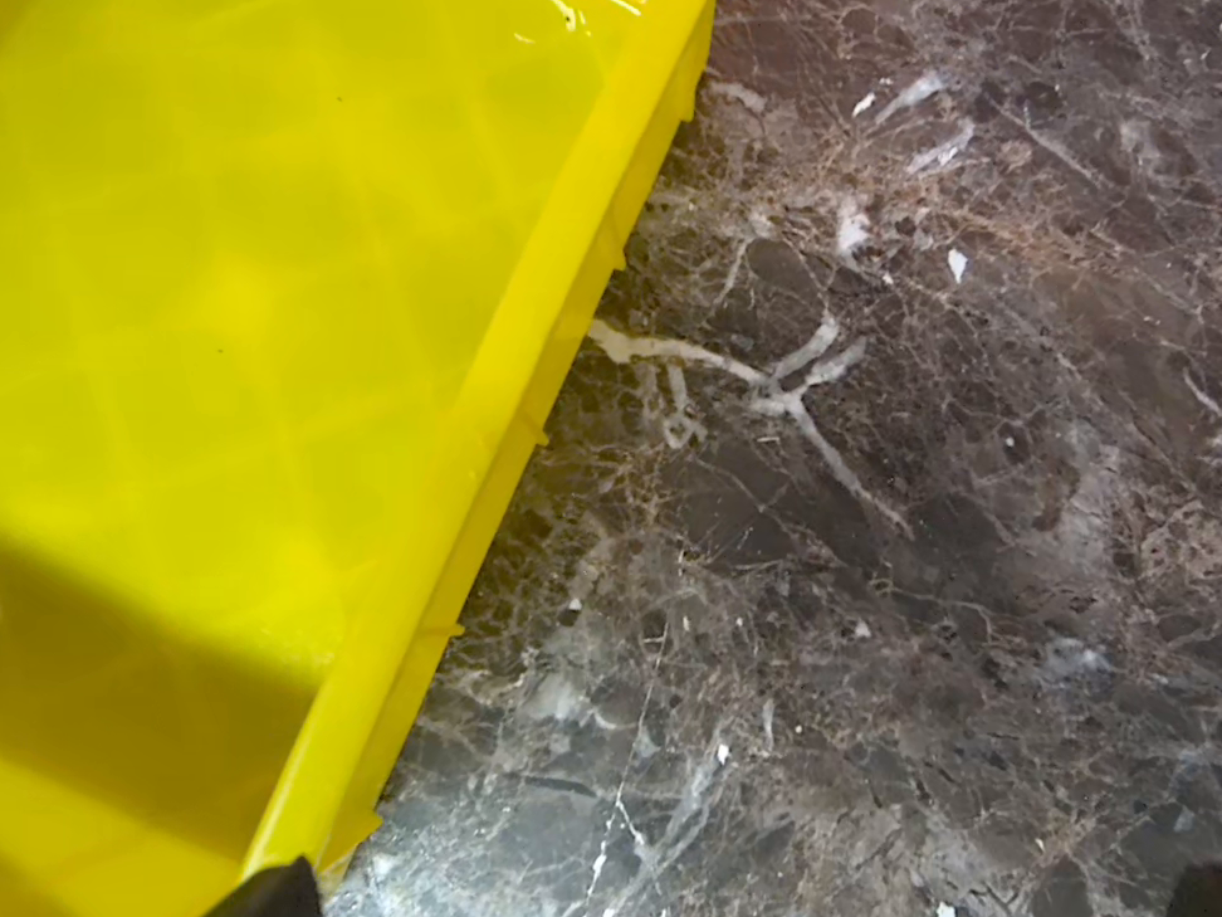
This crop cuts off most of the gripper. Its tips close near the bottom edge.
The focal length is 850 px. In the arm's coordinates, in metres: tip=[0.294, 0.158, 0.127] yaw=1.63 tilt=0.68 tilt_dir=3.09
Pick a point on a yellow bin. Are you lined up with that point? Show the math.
Yellow bin: at (131, 10)
Spot straight below the gripper: (698, 744)
Gap right in the image ≈ -0.144 m
Gap up in the image ≈ 0.164 m
Image right, in the arm's axes = (cos(yaw), sin(yaw)) = (cos(1.63), sin(1.63)) = (-0.059, 0.998)
Image up, in the arm's axes = (-sin(yaw), cos(yaw)) = (-0.998, -0.059)
Move = gap right × image right + gap up × image up = -0.144 × (-0.059, 0.998) + 0.164 × (-0.998, -0.059) = (-0.155, -0.153) m
New position = tip + move = (0.294, 0.158) + (-0.155, -0.153) = (0.139, 0.005) m
Length of the move = √((-0.155)² + (-0.153)²) = 0.218 m
Lined up (within 0.02 m)? 0.218 ≥ 0.02, so no
